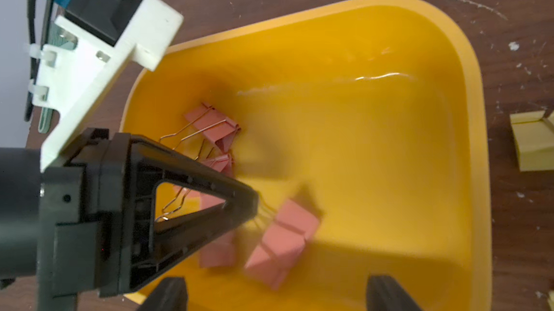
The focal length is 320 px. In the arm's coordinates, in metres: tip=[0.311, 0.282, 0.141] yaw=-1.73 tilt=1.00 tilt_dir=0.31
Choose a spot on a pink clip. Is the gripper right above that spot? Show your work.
Pink clip: at (274, 256)
Spot straight below the gripper: (381, 276)
Offset right in the picture ≈ -0.067 m
Offset up in the picture ≈ 0.008 m
Picture right, in the arm's axes = (cos(yaw), sin(yaw)) = (cos(-1.73), sin(-1.73)) = (-0.159, -0.987)
Picture up, in the arm's axes = (-sin(yaw), cos(yaw)) = (0.987, -0.159)
Move = offset right × picture right + offset up × picture up = -0.067 × (-0.159, -0.987) + 0.008 × (0.987, -0.159) = (0.019, 0.065) m
Goal = tip + move = (0.311, 0.282) + (0.019, 0.065) = (0.330, 0.347) m
Length of the move = √(0.019² + 0.065²) = 0.068 m
Lined up (within 0.02 m)? 0.068 ≥ 0.02, so no
